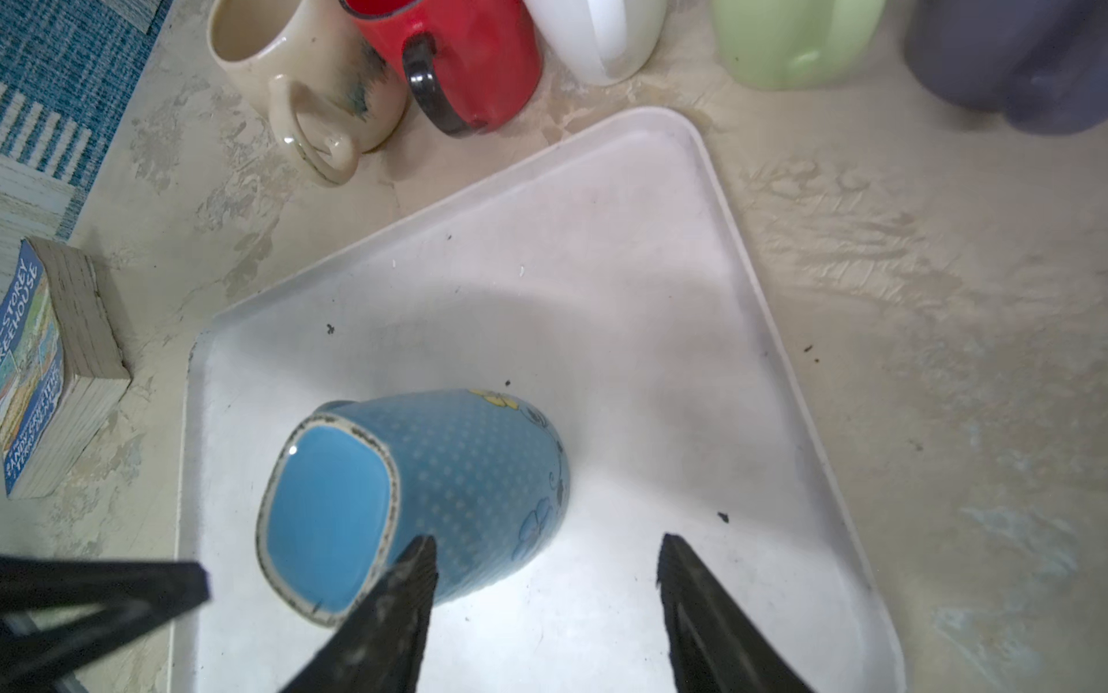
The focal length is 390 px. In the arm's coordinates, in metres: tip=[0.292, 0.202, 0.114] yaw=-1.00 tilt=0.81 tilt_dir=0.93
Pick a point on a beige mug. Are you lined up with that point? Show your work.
Beige mug: at (313, 78)
Going straight down, the gripper lands at: (616, 513)
Offset right in the image ≈ -0.147 m
Offset up in the image ≈ 0.219 m
Image right, in the arm's axes = (cos(yaw), sin(yaw)) = (cos(-1.00), sin(-1.00)) = (0.540, -0.841)
Image up, in the arm's axes = (-sin(yaw), cos(yaw)) = (0.841, 0.540)
Move = offset right × image right + offset up × image up = -0.147 × (0.540, -0.841) + 0.219 × (0.841, 0.540) = (0.105, 0.242) m
New position = tip + move = (0.292, 0.202) + (0.105, 0.242) = (0.397, 0.444) m
Distance to move = √(0.105² + 0.242²) = 0.264 m
Lined up (within 0.02 m)? 0.264 ≥ 0.02, so no
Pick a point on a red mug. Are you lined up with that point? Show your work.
Red mug: at (463, 49)
Going straight down, the gripper lands at: (616, 513)
Offset right in the image ≈ -0.055 m
Offset up in the image ≈ 0.214 m
Image right, in the arm's axes = (cos(yaw), sin(yaw)) = (cos(-1.00), sin(-1.00)) = (0.540, -0.841)
Image up, in the arm's axes = (-sin(yaw), cos(yaw)) = (0.841, 0.540)
Move = offset right × image right + offset up × image up = -0.055 × (0.540, -0.841) + 0.214 × (0.841, 0.540) = (0.150, 0.162) m
New position = tip + move = (0.292, 0.202) + (0.150, 0.162) = (0.442, 0.364) m
Distance to move = √(0.150² + 0.162²) = 0.221 m
Lined up (within 0.02 m)? 0.221 ≥ 0.02, so no
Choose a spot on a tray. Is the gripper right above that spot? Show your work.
Tray: at (571, 282)
Going straight down, the gripper lands at: (616, 513)
Offset right in the image ≈ -0.017 m
Offset up in the image ≈ 0.110 m
Image right, in the arm's axes = (cos(yaw), sin(yaw)) = (cos(-1.00), sin(-1.00)) = (0.540, -0.841)
Image up, in the arm's axes = (-sin(yaw), cos(yaw)) = (0.841, 0.540)
Move = offset right × image right + offset up × image up = -0.017 × (0.540, -0.841) + 0.110 × (0.841, 0.540) = (0.083, 0.074) m
New position = tip + move = (0.292, 0.202) + (0.083, 0.074) = (0.375, 0.276) m
Distance to move = √(0.083² + 0.074²) = 0.111 m
Lined up (within 0.02 m)? 0.111 ≥ 0.02, so no
